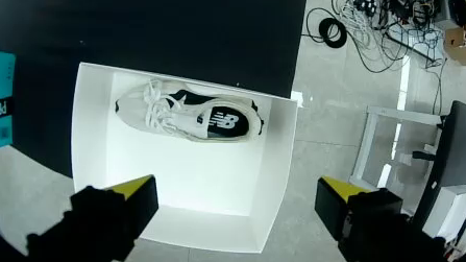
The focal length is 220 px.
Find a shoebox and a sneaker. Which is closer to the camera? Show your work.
Shoebox: pixel (221, 190), depth ~ 48.1 cm
Sneaker: pixel (168, 108), depth ~ 38.4 cm
Compare the depths: 38.4 < 48.1
Closer: sneaker
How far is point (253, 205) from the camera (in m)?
0.475
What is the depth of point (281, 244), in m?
1.348
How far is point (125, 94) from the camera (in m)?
0.406
